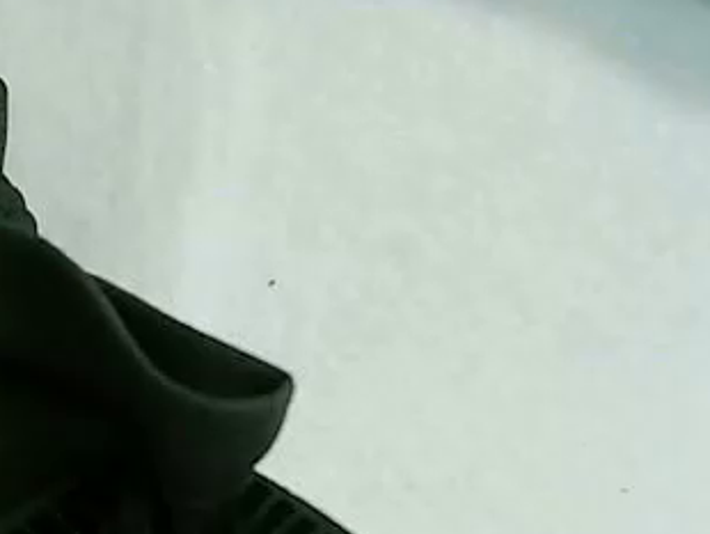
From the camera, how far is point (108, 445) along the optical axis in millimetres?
132

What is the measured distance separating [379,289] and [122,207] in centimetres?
4.9

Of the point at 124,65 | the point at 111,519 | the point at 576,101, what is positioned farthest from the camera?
the point at 576,101

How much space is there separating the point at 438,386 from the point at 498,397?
0.041 feet

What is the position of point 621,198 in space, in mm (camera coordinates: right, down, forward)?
(50, -13, 204)

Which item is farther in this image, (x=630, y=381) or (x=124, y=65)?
(x=630, y=381)

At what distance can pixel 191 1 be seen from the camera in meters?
0.17

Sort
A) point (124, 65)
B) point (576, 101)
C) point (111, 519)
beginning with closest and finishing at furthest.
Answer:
point (111, 519)
point (124, 65)
point (576, 101)

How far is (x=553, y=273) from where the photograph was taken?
0.20 meters

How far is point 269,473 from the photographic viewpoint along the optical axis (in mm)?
184

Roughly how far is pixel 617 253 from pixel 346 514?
72 millimetres

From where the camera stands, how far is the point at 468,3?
0.19 m

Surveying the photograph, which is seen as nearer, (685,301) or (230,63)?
(230,63)

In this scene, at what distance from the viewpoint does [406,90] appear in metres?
0.19

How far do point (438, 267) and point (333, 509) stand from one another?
49 millimetres

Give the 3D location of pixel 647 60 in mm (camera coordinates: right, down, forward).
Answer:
(54, -38, 203)

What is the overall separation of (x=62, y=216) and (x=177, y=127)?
0.02m

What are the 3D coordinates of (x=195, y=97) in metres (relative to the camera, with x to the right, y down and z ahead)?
(-0.027, -0.029, 0.174)

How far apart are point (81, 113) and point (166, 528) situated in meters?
0.07

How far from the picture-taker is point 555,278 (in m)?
0.20

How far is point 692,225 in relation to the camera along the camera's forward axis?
210 millimetres

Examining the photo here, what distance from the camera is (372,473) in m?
0.19

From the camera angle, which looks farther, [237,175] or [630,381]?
[630,381]
